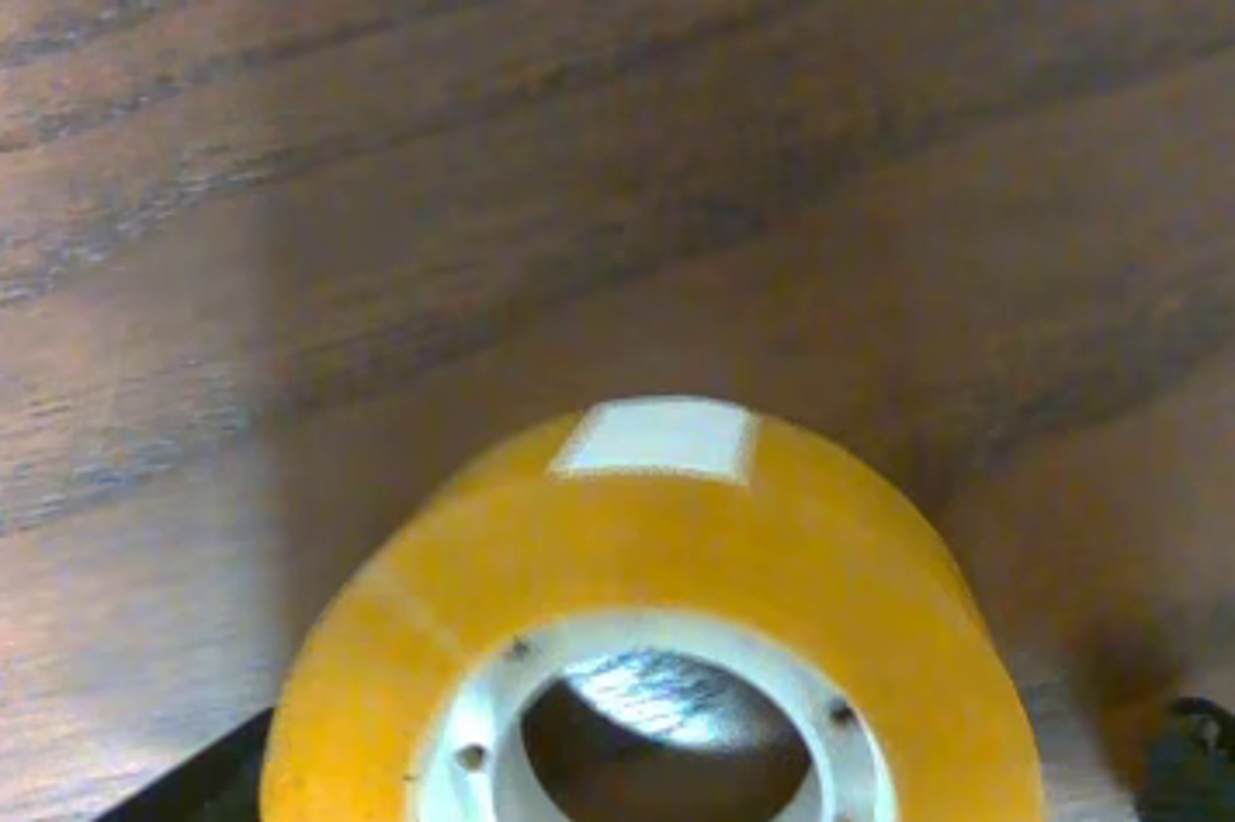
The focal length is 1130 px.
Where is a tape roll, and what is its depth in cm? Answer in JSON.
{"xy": [660, 528], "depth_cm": 7.1}
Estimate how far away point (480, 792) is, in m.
0.084
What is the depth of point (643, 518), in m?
0.071
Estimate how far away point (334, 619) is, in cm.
7.4
